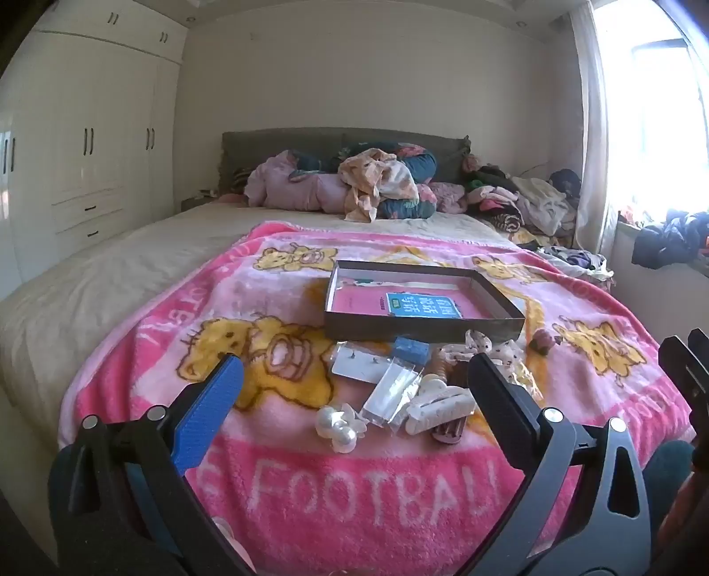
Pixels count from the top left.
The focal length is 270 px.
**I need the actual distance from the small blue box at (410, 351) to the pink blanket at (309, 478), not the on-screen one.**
Roughly 0.181 metres.

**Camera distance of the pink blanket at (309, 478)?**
Roughly 0.183 metres.

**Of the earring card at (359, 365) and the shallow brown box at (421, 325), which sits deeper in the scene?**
The shallow brown box.

